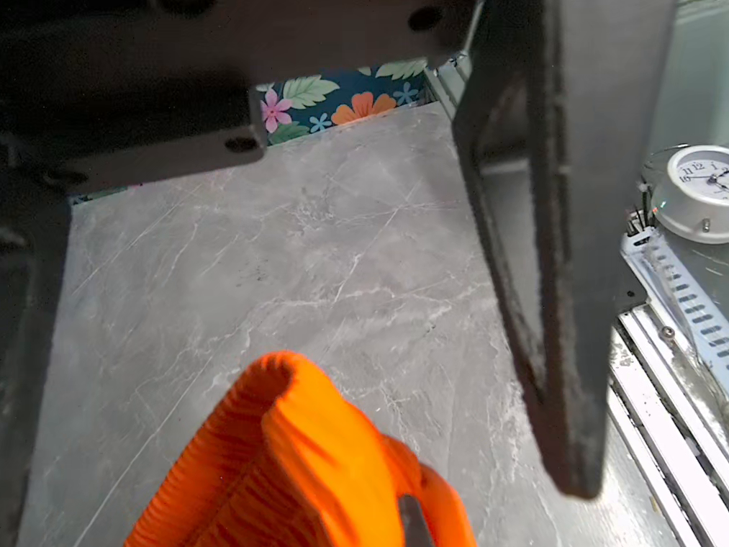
(1) What's the camera's distance to pixel (348, 294)?
Solution: The range from the camera to pixel (348, 294) is 49.0 centimetres.
(2) Depth estimate for pixel (447, 401), please.
Solution: From where the picture was taken, pixel (447, 401) is about 41.3 centimetres away.
(3) Has pixel (556, 383) got more than 10 centimetres of space between it and the camera? Write 1 for yes and 0 for no.
Solution: 0
